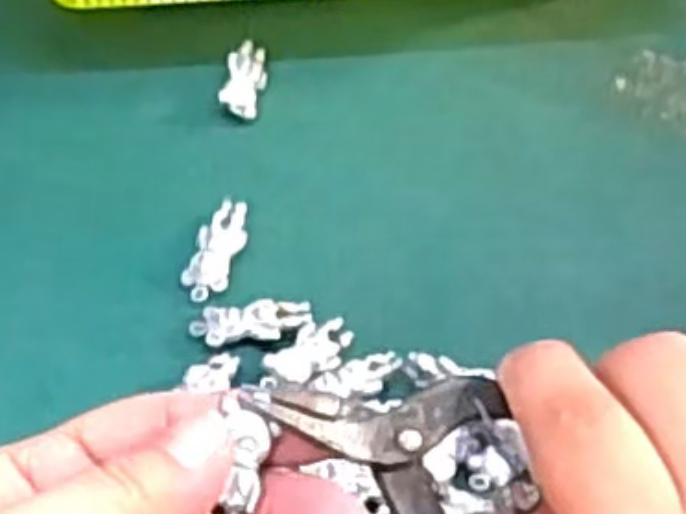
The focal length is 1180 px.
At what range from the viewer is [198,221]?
368 millimetres

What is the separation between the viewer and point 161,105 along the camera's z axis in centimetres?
39.1

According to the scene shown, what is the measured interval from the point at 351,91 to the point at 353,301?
8.1 cm

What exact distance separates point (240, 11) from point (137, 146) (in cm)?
7.1

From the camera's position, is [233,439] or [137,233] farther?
[137,233]

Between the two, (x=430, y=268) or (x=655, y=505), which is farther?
(x=430, y=268)

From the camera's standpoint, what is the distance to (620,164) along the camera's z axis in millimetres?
393

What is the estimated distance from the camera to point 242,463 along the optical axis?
239mm

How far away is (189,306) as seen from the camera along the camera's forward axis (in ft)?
1.164

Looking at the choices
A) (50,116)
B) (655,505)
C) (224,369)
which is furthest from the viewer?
(50,116)

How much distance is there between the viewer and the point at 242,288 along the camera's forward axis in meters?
0.357

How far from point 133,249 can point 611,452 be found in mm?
178

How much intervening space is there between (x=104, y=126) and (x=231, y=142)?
0.043 metres

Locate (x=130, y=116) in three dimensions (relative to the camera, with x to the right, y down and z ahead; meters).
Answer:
(-0.071, -0.047, 0.388)

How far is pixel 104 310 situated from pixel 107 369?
19 mm

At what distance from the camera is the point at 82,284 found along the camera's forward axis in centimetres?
35.7

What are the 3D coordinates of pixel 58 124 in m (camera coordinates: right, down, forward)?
(-0.095, -0.044, 0.385)

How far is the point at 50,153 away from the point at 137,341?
74mm

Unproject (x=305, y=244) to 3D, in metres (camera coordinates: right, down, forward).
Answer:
(-0.012, -0.004, 0.370)

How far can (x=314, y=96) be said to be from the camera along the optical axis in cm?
39.9

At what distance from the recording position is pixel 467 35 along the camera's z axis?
1.370 feet

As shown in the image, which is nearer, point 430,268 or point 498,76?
point 430,268

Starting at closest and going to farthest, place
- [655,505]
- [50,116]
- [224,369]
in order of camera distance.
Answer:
[655,505], [224,369], [50,116]
